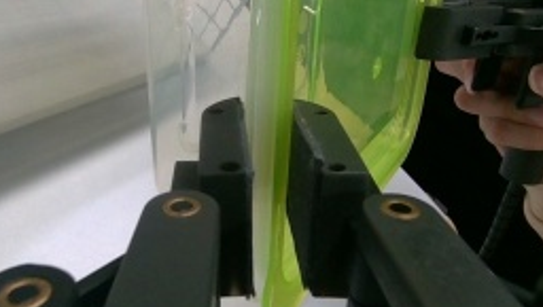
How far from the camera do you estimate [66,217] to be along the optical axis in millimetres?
277

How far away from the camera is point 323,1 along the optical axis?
6.97 inches

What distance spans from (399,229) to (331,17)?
0.127 m

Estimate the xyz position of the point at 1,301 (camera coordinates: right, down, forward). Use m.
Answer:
(-0.034, 0.019, 0.055)

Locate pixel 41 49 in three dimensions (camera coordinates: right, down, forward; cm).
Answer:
(-17.0, -7.7, 32.4)

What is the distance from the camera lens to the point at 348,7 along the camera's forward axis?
0.185 m

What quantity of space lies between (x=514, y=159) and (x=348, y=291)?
0.230 meters

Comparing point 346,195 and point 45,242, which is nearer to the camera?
point 346,195

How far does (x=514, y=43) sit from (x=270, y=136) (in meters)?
0.163

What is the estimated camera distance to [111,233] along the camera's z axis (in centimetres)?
28.9

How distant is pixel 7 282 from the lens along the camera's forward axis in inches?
2.27

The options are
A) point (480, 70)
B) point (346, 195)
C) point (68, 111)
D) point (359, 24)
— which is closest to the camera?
point (346, 195)

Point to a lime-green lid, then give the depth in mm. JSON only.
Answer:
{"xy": [357, 34], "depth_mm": 194}

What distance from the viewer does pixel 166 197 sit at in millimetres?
76

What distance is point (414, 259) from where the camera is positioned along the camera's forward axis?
0.065m

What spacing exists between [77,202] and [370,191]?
0.250 meters

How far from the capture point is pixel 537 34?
0.691 ft

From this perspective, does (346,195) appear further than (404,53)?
No
